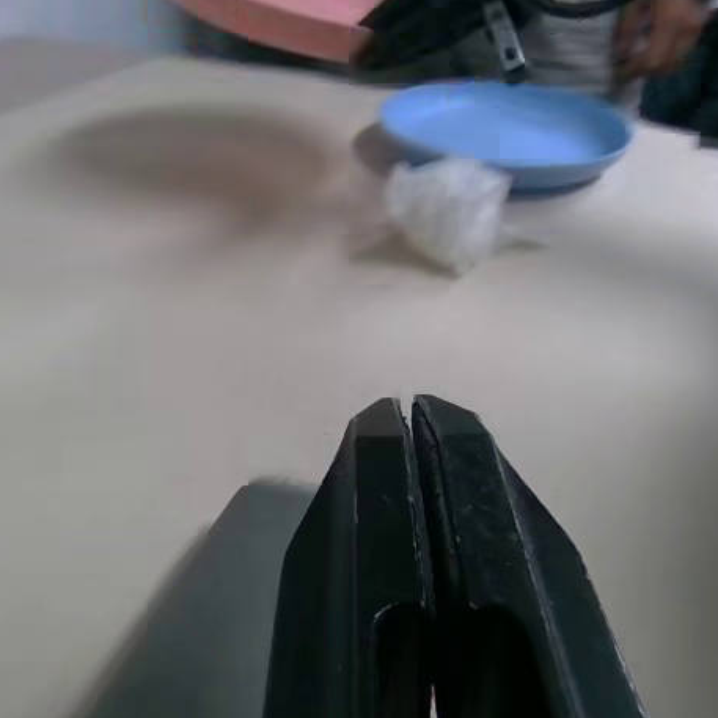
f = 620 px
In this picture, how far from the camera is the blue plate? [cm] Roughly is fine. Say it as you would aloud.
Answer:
forty-nine centimetres
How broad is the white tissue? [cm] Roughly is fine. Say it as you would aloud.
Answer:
six centimetres
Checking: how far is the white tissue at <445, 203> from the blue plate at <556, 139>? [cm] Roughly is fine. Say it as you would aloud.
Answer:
twenty-four centimetres
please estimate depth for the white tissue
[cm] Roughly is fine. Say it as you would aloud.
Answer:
thirty-one centimetres
